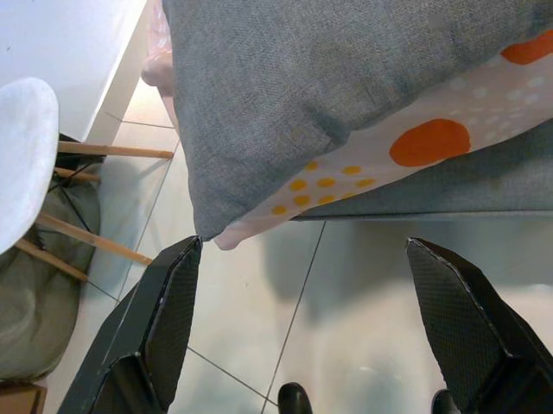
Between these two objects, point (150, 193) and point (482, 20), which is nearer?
point (482, 20)

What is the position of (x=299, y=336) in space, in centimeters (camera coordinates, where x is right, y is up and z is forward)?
(5.8, -30.4, 76.8)

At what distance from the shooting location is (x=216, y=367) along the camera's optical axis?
853 mm

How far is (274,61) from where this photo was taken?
15.6cm

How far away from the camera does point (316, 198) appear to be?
1.040 ft

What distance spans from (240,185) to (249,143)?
28 mm

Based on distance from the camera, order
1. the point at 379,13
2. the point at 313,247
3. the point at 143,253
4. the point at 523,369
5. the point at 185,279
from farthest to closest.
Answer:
1. the point at 143,253
2. the point at 313,247
3. the point at 379,13
4. the point at 185,279
5. the point at 523,369

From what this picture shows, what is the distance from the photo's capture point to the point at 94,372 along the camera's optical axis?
0.202 feet

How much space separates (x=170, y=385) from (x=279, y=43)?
0.137 metres

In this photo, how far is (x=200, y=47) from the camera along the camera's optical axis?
0.583 feet

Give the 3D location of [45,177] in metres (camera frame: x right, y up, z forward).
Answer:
(-0.475, 0.047, 0.725)

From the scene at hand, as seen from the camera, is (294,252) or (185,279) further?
(294,252)

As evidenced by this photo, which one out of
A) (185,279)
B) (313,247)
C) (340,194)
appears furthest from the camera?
(313,247)

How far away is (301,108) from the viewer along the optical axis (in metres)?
0.162

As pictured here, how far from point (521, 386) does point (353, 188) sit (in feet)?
0.822

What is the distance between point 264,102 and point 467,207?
239 mm

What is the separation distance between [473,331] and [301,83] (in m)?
0.118

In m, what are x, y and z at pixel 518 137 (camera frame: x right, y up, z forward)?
(0.201, 0.051, 0.282)

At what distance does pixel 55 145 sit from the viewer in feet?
2.479

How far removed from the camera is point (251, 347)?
81.9cm

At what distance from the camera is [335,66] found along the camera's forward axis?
0.497 ft

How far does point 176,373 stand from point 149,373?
0.054ft

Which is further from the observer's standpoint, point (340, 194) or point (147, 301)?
point (340, 194)
